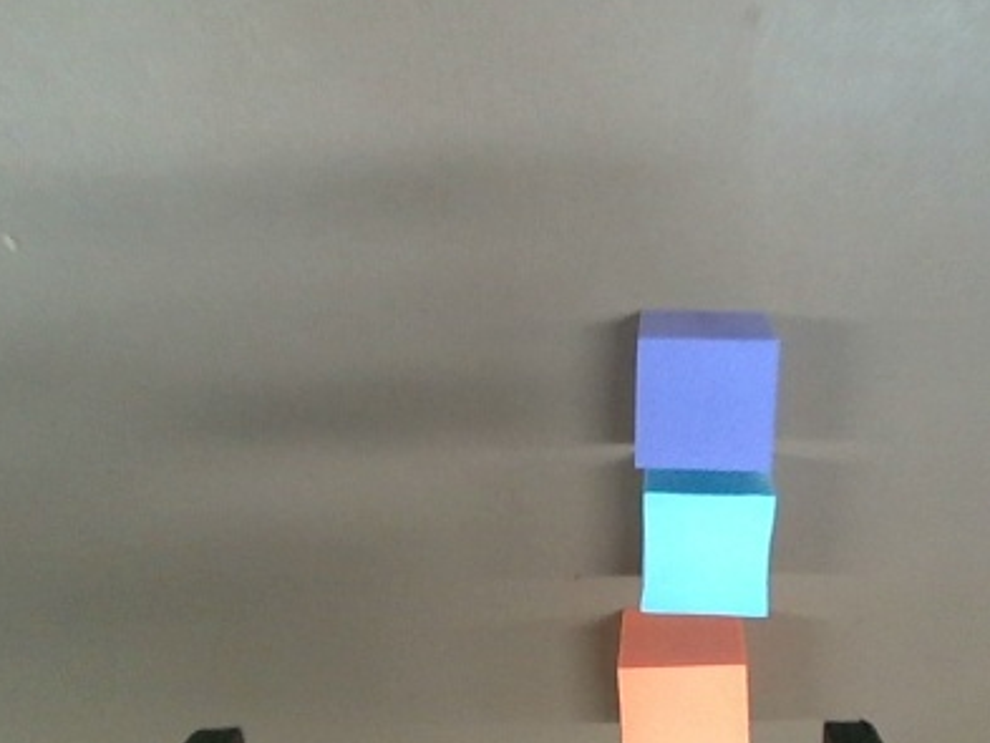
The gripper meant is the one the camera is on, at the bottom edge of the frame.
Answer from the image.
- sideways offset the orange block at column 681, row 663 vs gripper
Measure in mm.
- Maybe 52 mm to the right.
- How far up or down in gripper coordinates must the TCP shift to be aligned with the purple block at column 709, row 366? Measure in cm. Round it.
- The up/down offset of the purple block at column 709, row 366 from the tool axis, in the end effector's frame, is 4 cm up.
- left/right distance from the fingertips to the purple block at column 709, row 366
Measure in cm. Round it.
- 6 cm to the right, roughly.
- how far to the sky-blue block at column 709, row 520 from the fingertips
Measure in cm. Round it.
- roughly 28 cm
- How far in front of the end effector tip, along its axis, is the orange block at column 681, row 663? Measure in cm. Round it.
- About 29 cm along the axis.
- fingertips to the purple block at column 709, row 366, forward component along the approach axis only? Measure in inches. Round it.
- 10 in more.
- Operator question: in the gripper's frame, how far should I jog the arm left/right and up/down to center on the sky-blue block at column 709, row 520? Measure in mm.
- Shift 62 mm to the right and 33 mm down.
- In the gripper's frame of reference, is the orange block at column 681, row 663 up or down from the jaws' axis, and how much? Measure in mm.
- The gripper's vertical error to the orange block at column 681, row 663, expressed in its own frame, is 109 mm down.
